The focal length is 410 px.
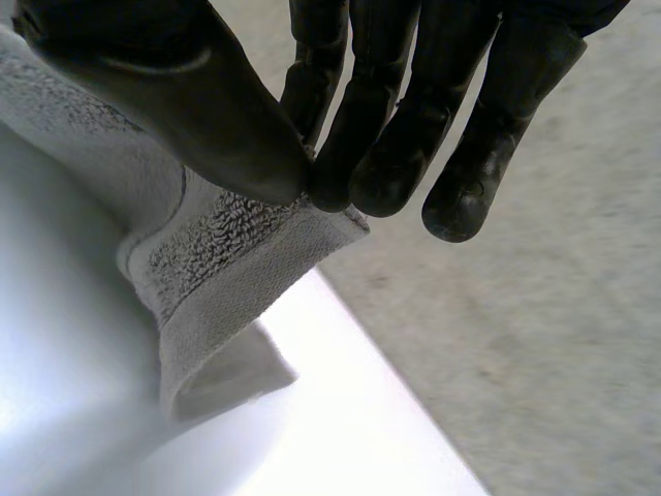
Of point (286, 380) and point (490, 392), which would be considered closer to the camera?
point (286, 380)

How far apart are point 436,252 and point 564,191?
187mm

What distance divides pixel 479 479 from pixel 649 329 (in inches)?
12.12

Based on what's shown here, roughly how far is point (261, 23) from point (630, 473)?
0.879 meters

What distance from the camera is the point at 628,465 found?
0.513 metres

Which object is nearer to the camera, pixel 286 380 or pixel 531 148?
pixel 286 380

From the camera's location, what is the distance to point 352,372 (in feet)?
1.773

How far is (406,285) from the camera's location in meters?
0.627

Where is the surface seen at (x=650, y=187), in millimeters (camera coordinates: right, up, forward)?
(401, 71, 500)

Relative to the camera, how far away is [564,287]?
0.540 m

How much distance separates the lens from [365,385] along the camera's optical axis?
0.540 metres

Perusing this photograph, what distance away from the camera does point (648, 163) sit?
1.643 feet

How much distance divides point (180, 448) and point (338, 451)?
17.5 centimetres

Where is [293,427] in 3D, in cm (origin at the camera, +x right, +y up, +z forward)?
(-3.2, -17.9, 39.8)

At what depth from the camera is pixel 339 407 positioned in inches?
18.49

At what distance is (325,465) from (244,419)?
9.6cm

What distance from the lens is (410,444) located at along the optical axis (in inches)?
20.38

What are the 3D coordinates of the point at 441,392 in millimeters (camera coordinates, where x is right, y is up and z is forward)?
(172, -221, 607)

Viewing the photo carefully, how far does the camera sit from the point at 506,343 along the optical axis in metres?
0.570

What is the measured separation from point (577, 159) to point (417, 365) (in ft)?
1.194
